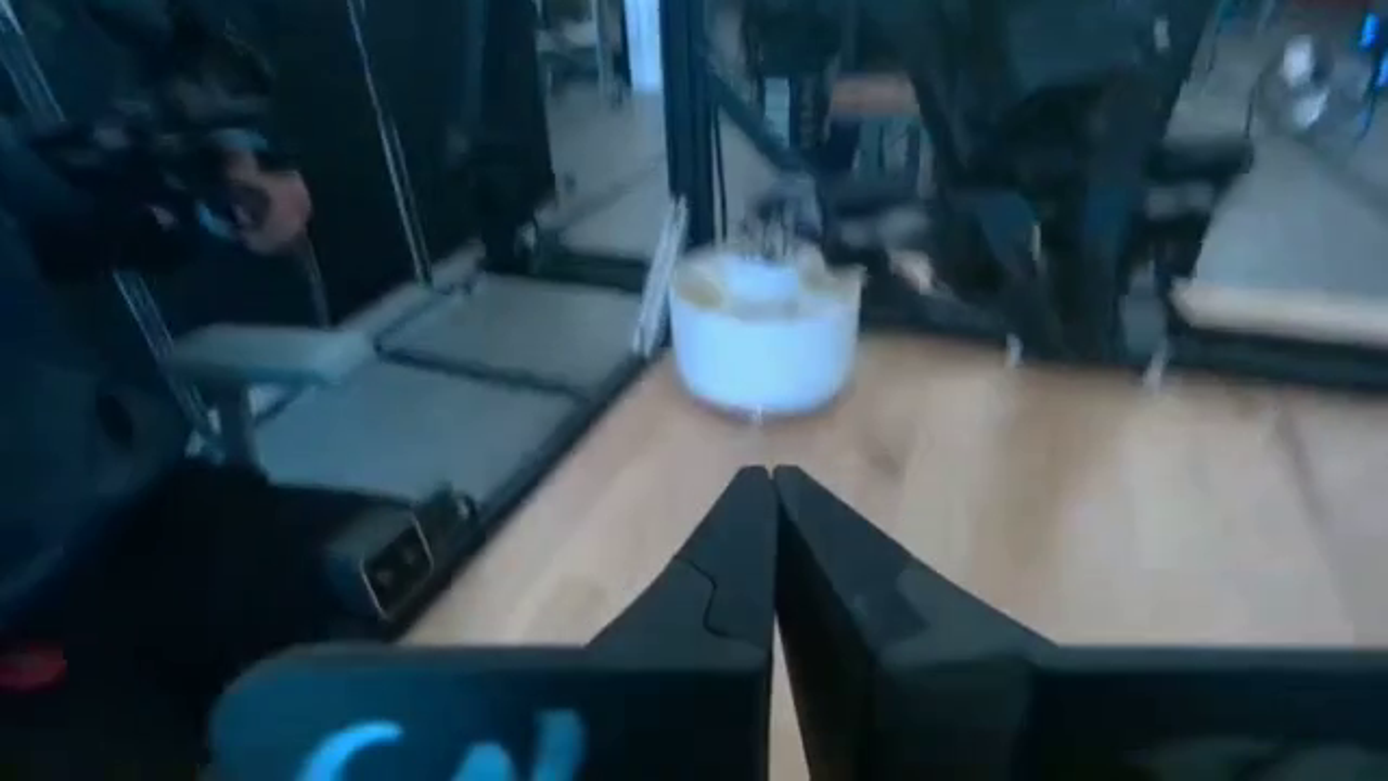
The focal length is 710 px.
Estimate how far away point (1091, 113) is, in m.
0.294
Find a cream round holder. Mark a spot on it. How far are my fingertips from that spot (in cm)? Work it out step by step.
Where the fingertips would meet: at (763, 510), depth ≈ 10.9 cm
Cream round holder: at (764, 313), depth ≈ 52.5 cm
Forward = object depth − fingertip depth = 52.5 − 10.9 = 41.6 cm
Right of the fingertips ≈ 4.1 cm
Down from the fingertips ≈ -7.6 cm
Distance = √(forward² + right² + down²) = √(41.6² + 4.1² + (-7.6)²) = 42.5 cm
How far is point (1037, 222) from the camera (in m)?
0.312
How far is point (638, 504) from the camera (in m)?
0.476
